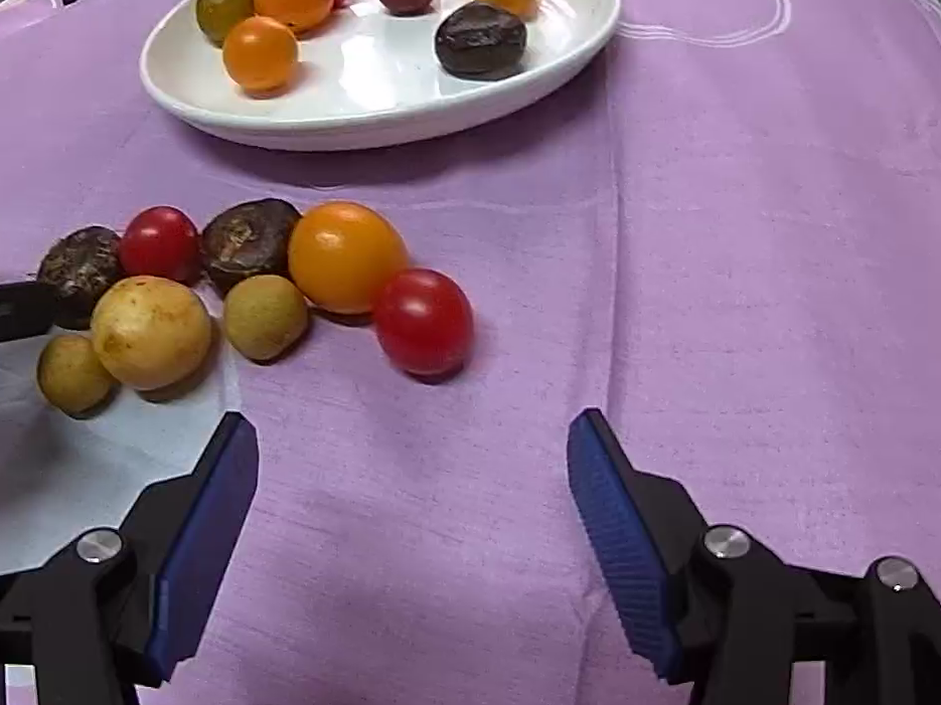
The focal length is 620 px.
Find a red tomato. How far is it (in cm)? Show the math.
Position in the image: (423, 319)
Endpoints: (399, 273), (452, 377)
Size in pixels = √((452 - 399)² + (377 - 273)²) = 117 px
Physical size ≈ 3.4 cm
Distance = focal length · physical size / size in pixels = 620 · 3.4 / 117 = 18.0 cm
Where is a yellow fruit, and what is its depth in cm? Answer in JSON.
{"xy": [151, 331], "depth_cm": 17.2}
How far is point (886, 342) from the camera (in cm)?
15.7
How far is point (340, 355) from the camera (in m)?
0.191
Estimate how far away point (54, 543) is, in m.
0.153
